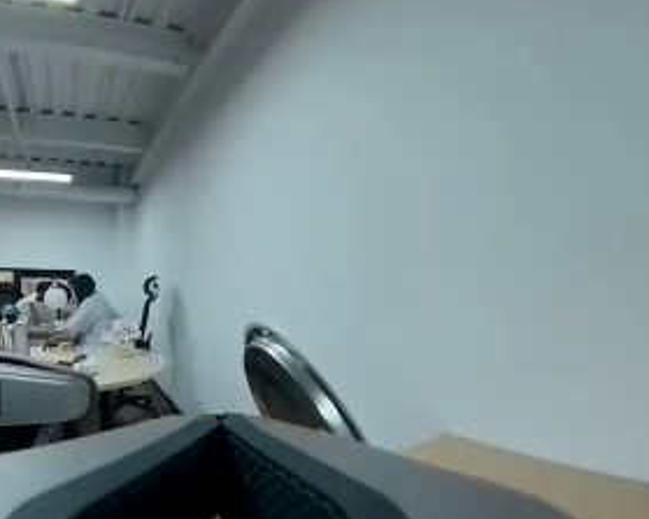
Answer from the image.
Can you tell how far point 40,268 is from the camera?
11.6 ft.
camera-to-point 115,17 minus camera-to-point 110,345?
0.8 ft.
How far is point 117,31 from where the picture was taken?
5.6 ft.
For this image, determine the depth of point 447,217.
3.0 ft.
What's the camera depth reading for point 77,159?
11.8 ft.
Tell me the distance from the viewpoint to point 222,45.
5.7 ft.
